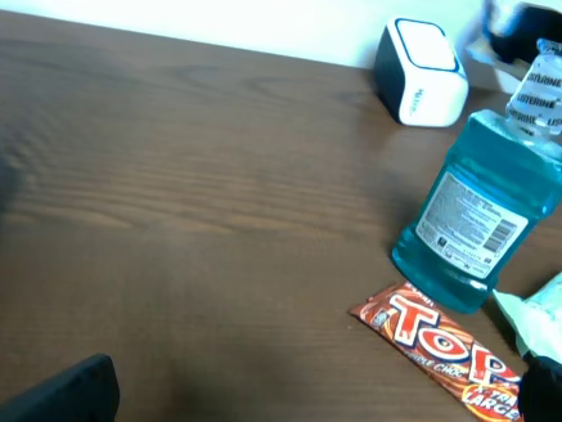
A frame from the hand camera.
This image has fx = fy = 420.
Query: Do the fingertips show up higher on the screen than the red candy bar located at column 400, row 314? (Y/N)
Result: N
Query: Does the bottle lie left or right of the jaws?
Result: right
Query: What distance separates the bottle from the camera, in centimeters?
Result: 24.1
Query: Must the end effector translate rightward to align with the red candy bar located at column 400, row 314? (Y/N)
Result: Y
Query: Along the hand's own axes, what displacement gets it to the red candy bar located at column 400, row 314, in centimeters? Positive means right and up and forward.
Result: [5.5, -9.6, 15.1]
